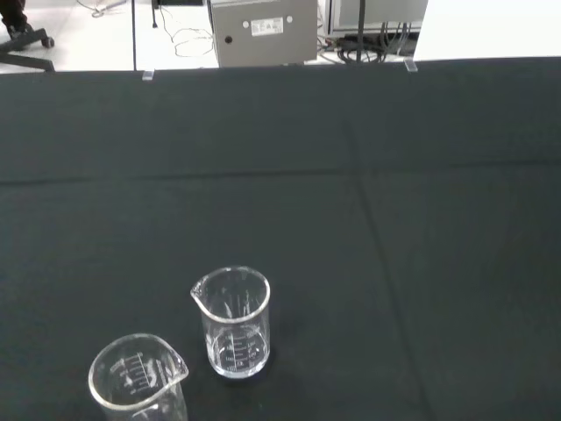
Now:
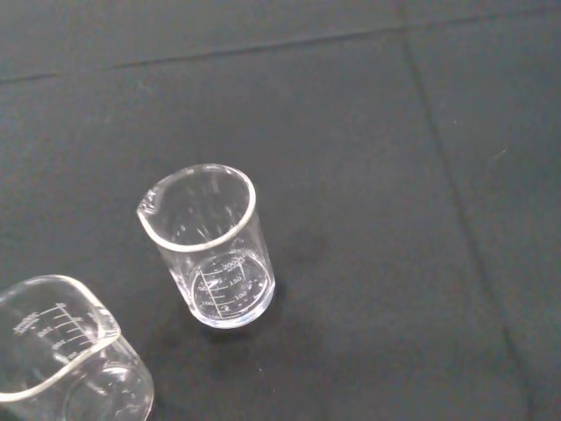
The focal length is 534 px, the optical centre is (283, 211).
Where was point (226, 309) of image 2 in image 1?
[241, 363]
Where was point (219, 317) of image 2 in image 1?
[234, 369]
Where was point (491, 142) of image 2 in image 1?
[414, 256]
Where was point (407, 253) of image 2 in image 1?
[358, 330]
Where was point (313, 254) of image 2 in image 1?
[295, 328]
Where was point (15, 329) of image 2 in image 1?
[110, 369]
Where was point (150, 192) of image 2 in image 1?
[200, 281]
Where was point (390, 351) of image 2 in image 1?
[346, 395]
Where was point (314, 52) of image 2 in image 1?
[293, 179]
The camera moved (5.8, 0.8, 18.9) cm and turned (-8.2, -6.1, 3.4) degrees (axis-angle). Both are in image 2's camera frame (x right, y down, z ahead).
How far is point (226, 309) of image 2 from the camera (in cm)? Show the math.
In image 1: (241, 363)
Lens distortion: small
With the camera's turn undone = (241, 363) rotated by (8.2, 6.1, -3.4) degrees = (305, 283)
Disparity in x = 305 - 226 = 79 px
Pixels from centre = 305 - 283 = 22 px
Depth = (focal length * move right - pixels from centre * move ahead) / disparity = (534 * 5.8 - 22 * 18.9) / 79 = (3097.2 - 415.8) / 79 = 2681.4 / 79 = 33.9 cm
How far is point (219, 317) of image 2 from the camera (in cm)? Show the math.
In image 1: (234, 369)
Lens distortion: small
With the camera's turn undone = (234, 369) rotated by (8.2, 6.1, -3.4) degrees = (299, 289)
Disparity in x = 299 - 219 = 80 px
Pixels from centre = 299 - 283 = 16 px
Depth = (focal length * move right - pixels from centre * move ahead) / disparity = (534 * 5.8 - 16 * 18.9) / 80 = (3097.2 - 302.4) / 80 = 2794.8 / 80 = 34.9 cm
